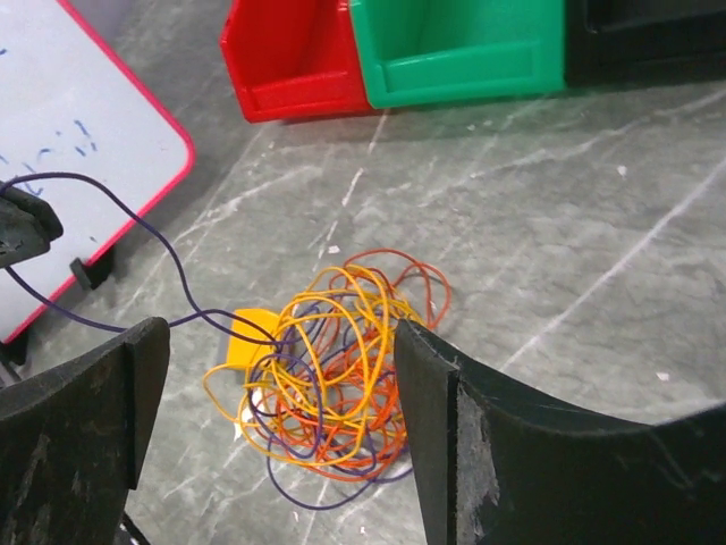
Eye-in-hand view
How distant is the red bin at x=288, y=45 from the gripper fingertips? Approximately 34.7 cm
